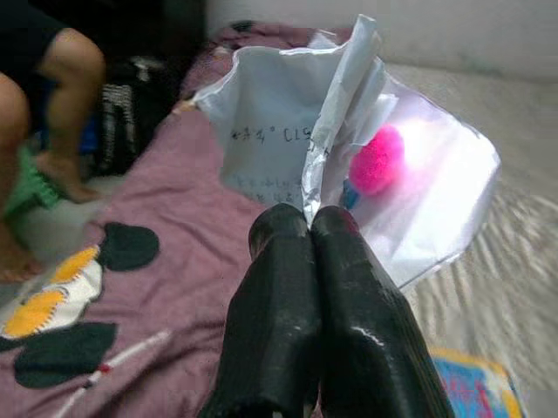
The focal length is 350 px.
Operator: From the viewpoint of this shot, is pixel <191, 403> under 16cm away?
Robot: No
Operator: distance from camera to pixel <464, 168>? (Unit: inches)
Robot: Roughly 4.6in from the viewpoint.
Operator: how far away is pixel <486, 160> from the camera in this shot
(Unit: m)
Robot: I'd say 0.115m.
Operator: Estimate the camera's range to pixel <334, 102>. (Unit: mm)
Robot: 104mm from the camera.
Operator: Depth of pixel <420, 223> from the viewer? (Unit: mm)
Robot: 123mm.
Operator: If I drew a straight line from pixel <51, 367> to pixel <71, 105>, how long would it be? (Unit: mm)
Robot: That's roughly 749mm.
